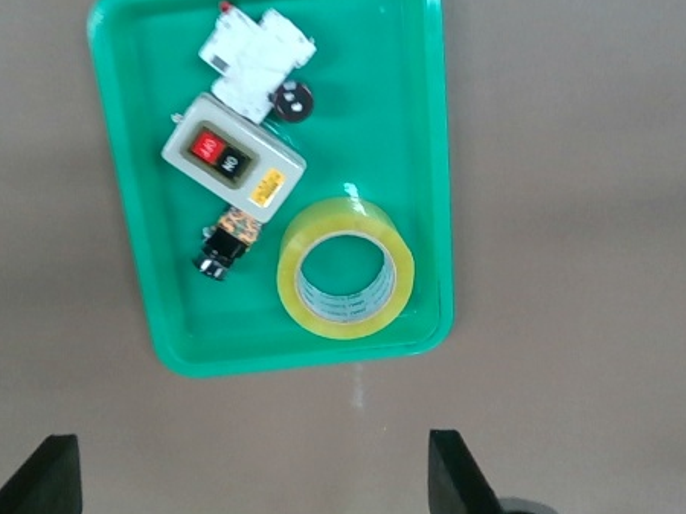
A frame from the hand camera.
If a lidar swept both from the same distance, which of the tape or the green plastic tray seen at (372, 141) would it hit with more beams? the green plastic tray
Which should you avoid if you want the larger object, the tape or the green plastic tray seen at (372, 141)? the tape
